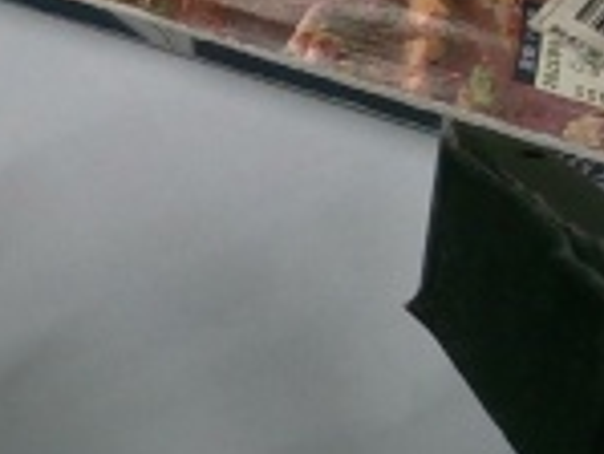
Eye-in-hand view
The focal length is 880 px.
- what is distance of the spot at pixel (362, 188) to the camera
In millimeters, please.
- around 139 mm
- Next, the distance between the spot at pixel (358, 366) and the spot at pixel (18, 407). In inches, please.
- around 1.8 in
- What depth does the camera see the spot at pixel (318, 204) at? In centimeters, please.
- around 13.6 cm
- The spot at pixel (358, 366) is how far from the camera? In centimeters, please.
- around 12.5 cm
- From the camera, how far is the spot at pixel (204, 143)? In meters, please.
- around 0.137 m
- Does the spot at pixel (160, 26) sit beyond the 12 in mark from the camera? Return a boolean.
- false
